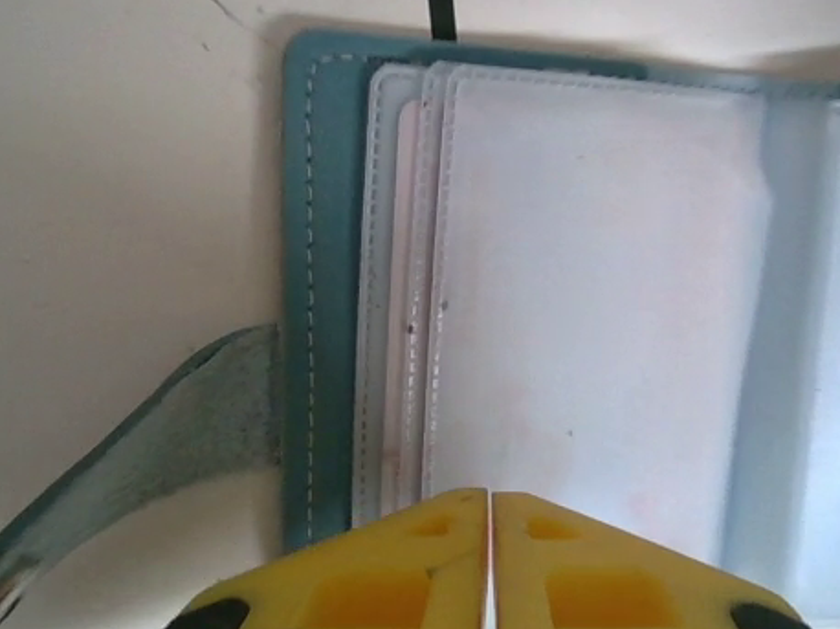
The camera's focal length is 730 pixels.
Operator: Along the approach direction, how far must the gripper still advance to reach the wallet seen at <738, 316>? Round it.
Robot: 4cm
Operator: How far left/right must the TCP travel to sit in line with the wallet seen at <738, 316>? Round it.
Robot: right 4cm
